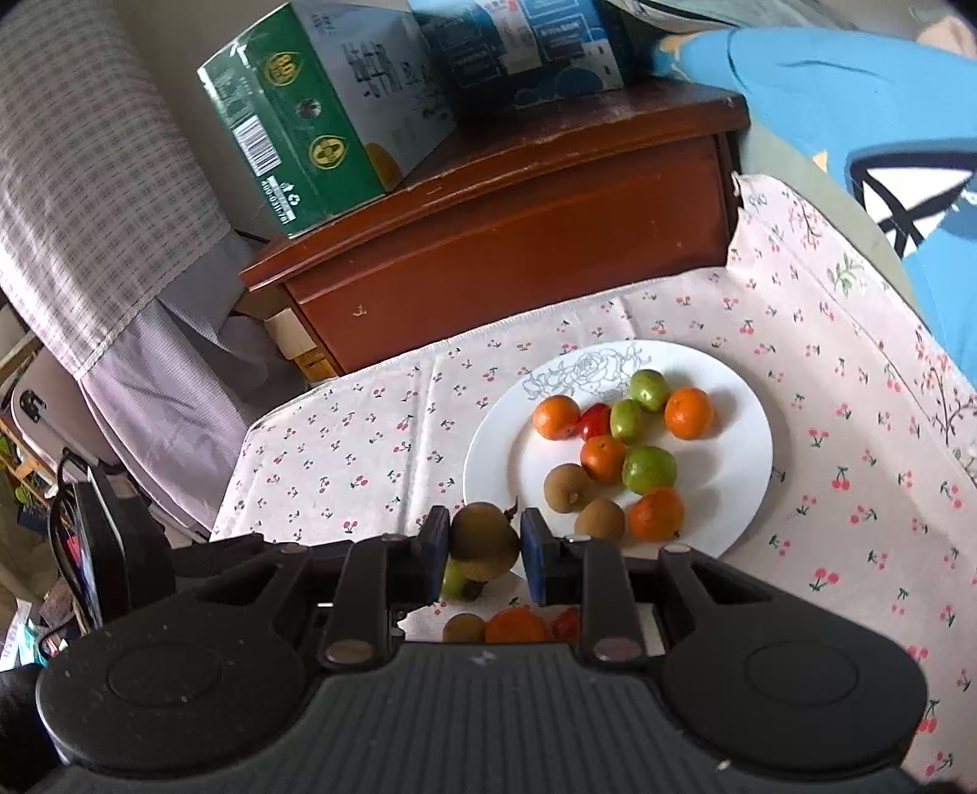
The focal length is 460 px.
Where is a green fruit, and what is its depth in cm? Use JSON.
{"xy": [649, 467], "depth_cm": 24.4}
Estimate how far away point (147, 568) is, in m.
0.12
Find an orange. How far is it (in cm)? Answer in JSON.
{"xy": [690, 411], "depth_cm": 25.9}
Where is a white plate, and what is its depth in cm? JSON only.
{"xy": [724, 469], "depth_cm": 24.6}
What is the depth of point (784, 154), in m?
0.24
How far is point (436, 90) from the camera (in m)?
0.49
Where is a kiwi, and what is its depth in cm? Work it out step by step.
Position in the image: (568, 484)
Opposite edges: (567, 463), (567, 512)
Span in the image = 512 − 463 = 49 px
Actual span ≈ 3.0 cm
Distance from the camera = focal length × actual span / span in the image = 460 × 3.0 / 49 = 28.2 cm
